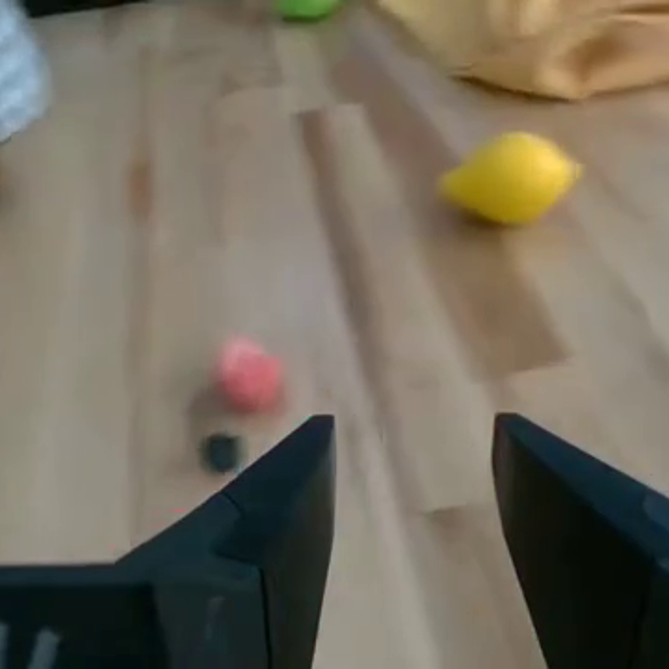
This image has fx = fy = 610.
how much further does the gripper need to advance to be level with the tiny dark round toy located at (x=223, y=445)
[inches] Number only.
4.1
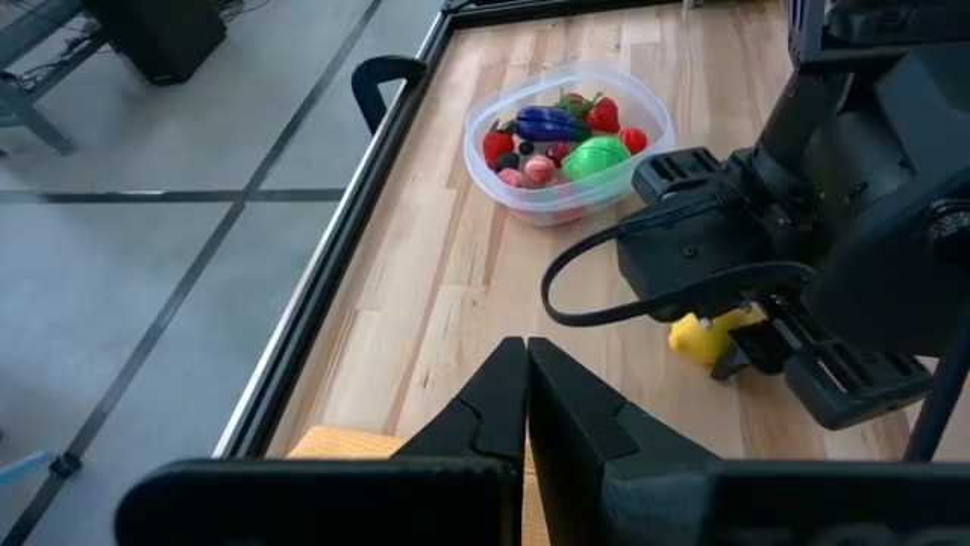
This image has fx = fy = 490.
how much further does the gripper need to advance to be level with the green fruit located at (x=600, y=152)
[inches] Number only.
12.6
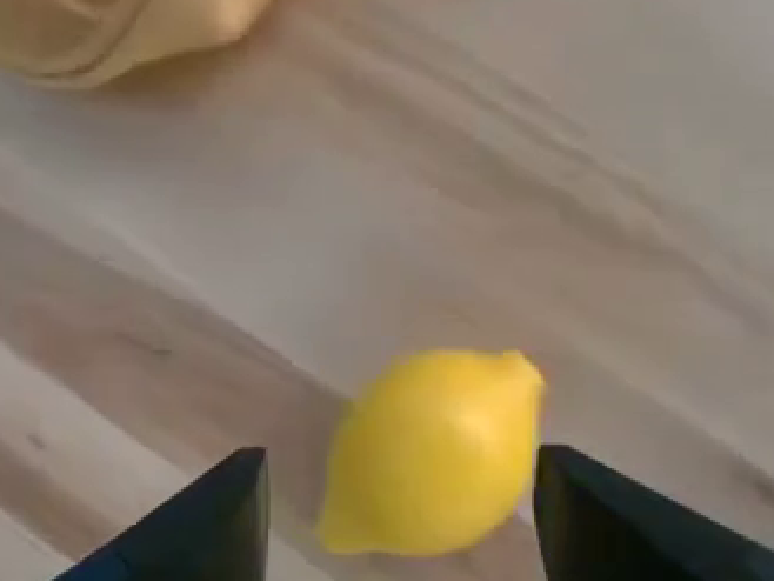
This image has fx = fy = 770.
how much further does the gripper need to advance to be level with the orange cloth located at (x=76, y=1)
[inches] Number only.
3.7
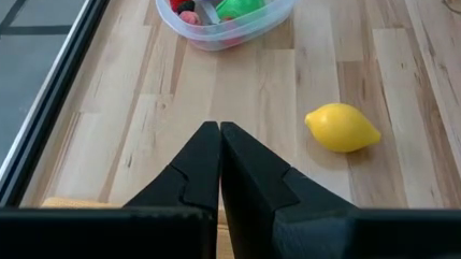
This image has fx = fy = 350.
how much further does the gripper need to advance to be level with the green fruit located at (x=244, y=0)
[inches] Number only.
13.2
